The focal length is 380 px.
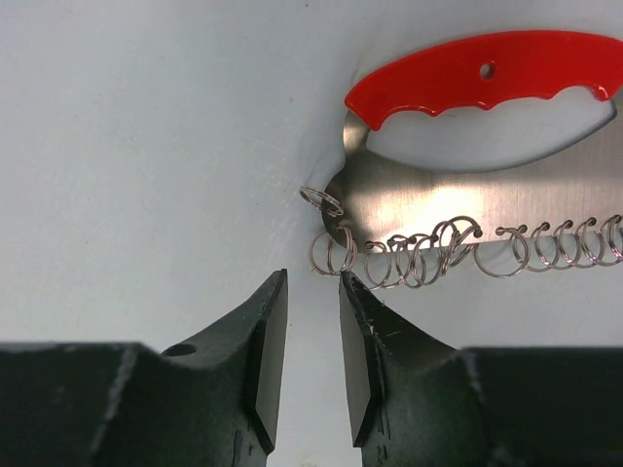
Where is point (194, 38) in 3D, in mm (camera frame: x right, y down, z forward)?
(-53, -86, 164)

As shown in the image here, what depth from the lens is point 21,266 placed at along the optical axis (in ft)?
0.673

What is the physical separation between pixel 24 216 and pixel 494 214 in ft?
0.771

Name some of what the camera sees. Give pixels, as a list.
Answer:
- keyring [467, 185]

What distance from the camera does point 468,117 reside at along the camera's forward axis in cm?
16.5

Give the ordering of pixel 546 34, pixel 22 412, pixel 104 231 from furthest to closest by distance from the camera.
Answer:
1. pixel 104 231
2. pixel 546 34
3. pixel 22 412

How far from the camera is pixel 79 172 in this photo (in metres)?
0.187

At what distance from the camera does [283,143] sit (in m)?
0.174

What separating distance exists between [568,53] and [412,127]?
0.066 metres

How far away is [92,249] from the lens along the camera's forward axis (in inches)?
7.82

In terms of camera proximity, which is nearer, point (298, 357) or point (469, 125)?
point (469, 125)

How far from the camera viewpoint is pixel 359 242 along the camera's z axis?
0.184 m

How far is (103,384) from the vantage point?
0.032 metres

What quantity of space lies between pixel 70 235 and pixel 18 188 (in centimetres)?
3.4

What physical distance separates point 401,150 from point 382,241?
0.143ft

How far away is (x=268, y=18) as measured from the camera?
16.0 centimetres

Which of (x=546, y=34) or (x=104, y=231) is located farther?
(x=104, y=231)

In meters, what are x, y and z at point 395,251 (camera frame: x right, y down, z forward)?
(0.039, 0.008, 0.184)
